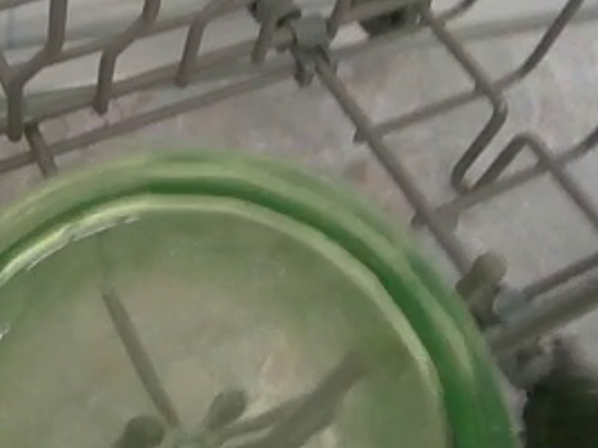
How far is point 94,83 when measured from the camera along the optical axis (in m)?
0.277

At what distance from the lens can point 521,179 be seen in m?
0.306

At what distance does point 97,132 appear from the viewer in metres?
0.263

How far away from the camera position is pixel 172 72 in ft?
0.908

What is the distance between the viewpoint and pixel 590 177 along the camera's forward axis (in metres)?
0.321

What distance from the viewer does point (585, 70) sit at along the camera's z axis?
1.146 ft

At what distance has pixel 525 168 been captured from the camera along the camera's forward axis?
31.5 cm

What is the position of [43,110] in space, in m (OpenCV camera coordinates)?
(-0.078, -0.034, 0.260)

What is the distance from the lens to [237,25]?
11.46 inches

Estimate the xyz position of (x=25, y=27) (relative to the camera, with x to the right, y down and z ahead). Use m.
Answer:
(-0.096, -0.069, 0.294)
